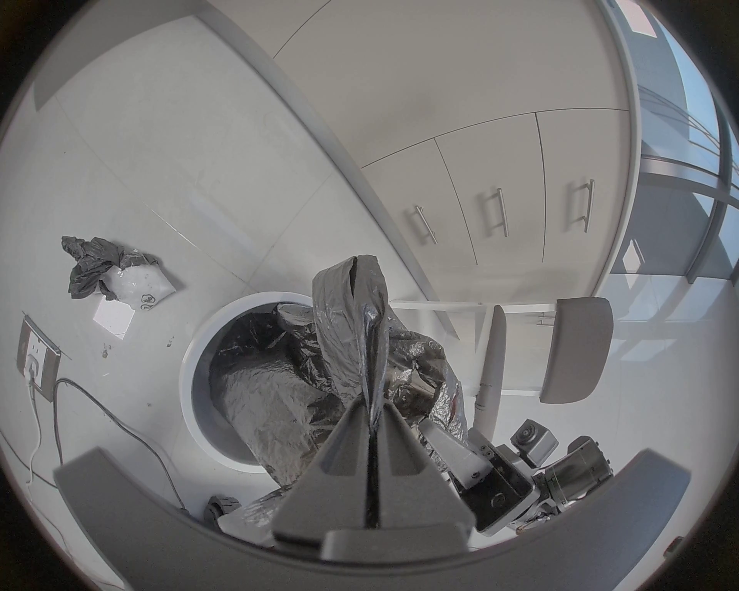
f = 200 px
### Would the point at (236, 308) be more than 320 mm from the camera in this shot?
No.

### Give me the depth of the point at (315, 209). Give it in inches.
It's 20.6 in away.

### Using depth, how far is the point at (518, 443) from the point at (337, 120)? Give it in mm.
653 mm

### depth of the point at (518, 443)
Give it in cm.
The depth is 12.1 cm.

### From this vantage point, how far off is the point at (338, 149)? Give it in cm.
It's roughly 51.7 cm from the lens.

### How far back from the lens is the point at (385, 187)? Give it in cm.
Estimated at 52.8 cm.

